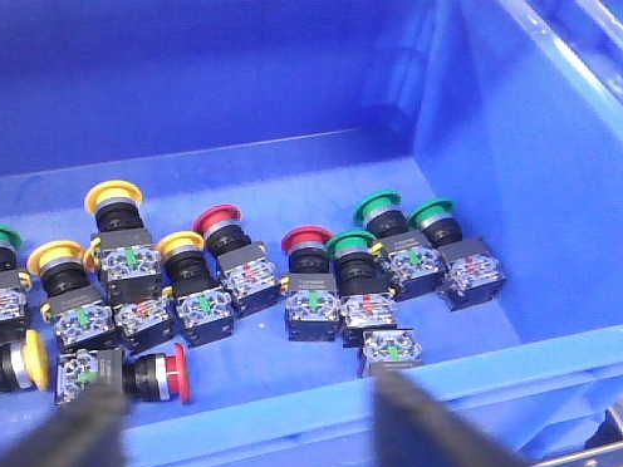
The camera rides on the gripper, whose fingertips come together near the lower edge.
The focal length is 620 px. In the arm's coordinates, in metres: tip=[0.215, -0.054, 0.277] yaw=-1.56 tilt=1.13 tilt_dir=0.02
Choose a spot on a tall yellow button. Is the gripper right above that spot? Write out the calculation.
Tall yellow button: pixel (113, 202)
Where the gripper would land: below the picture
Error right in the picture ≈ -0.080 m
Error up in the picture ≈ 0.257 m
Picture right, in the arm's axes = (cos(yaw), sin(yaw)) = (cos(-1.56), sin(-1.56)) = (0.011, -1.000)
Picture up, in the arm's axes = (-sin(yaw), cos(yaw)) = (1.000, 0.011)
Move = error right × picture right + error up × picture up = -0.080 × (0.011, -1.000) + 0.257 × (1.000, 0.011) = (0.256, 0.083) m
Goal = tip + move = (0.215, -0.054) + (0.256, 0.083) = (0.471, 0.029) m
Distance to move = √(0.256² + 0.083²) = 0.269 m
Lined up (within 0.02 m)? 0.269 ≥ 0.02, so no
